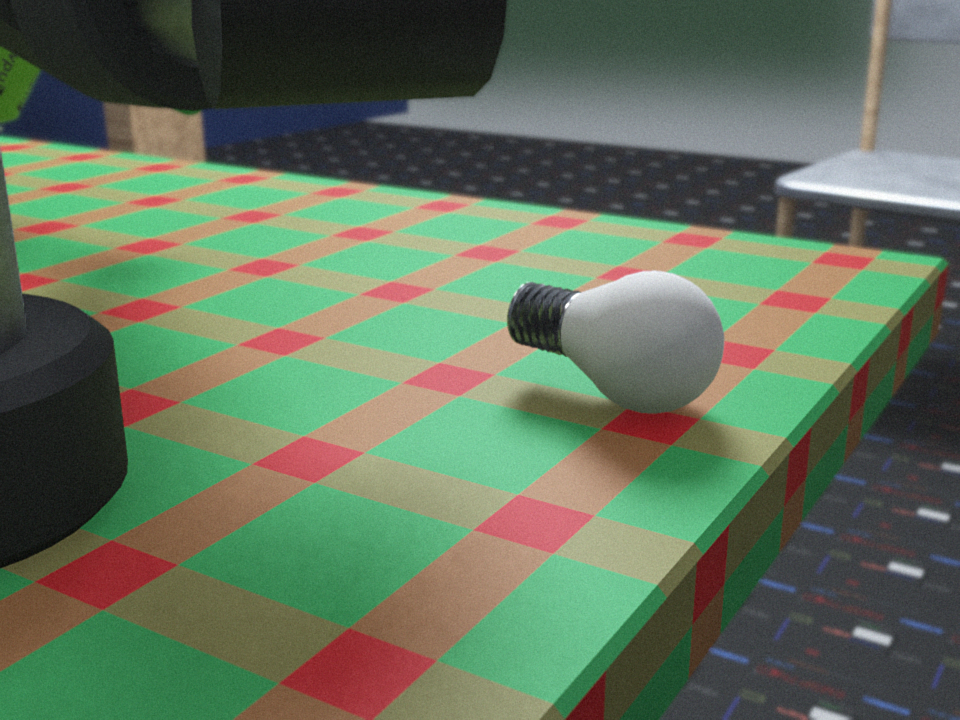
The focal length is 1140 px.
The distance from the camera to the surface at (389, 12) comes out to 242 millimeters.
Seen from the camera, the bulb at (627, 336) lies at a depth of 257 millimeters.
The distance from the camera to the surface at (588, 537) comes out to 218 millimeters.
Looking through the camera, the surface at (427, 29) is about 247 millimeters away.
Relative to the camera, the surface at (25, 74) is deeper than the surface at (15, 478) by 265 millimeters.
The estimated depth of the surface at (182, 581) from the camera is 203 millimeters.
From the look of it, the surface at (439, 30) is 248 millimeters from the camera.
